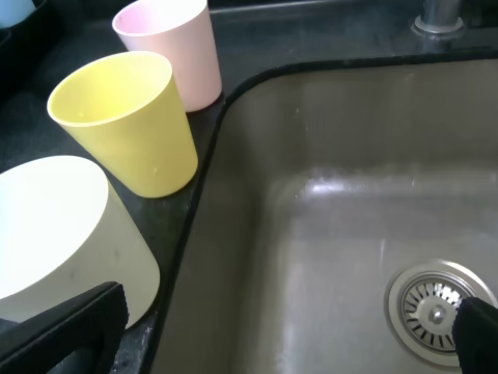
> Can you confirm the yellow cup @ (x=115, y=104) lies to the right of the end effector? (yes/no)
No.
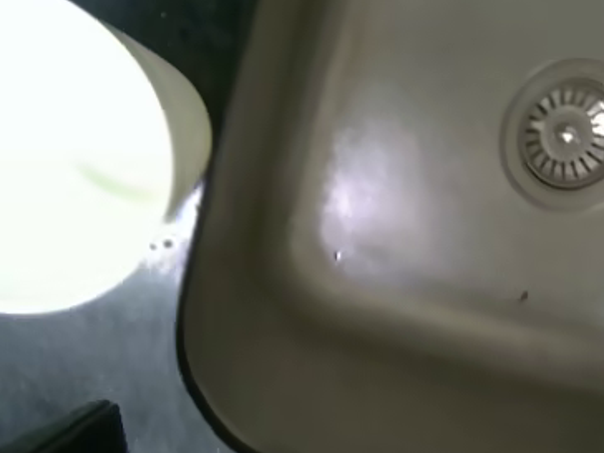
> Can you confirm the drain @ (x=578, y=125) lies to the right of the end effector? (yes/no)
Yes.
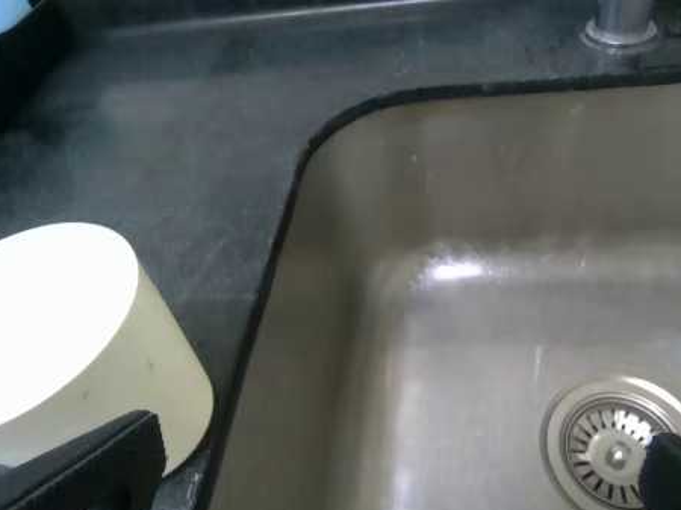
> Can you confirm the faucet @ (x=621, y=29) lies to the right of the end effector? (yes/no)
Yes.
